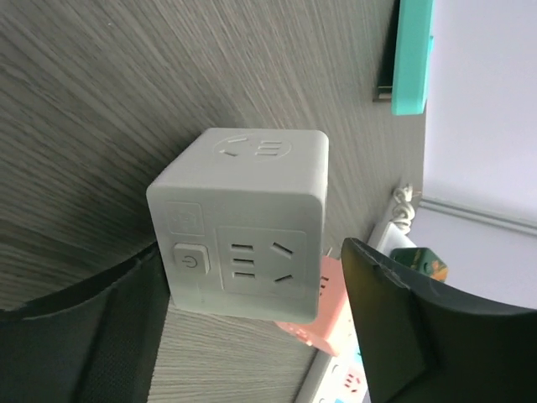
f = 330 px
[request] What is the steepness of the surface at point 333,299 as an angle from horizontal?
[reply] Roughly 85 degrees
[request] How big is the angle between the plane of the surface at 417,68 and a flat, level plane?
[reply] Roughly 81 degrees
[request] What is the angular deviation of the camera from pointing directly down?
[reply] Roughly 59 degrees
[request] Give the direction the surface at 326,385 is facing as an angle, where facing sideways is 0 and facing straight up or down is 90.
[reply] Roughly 67 degrees
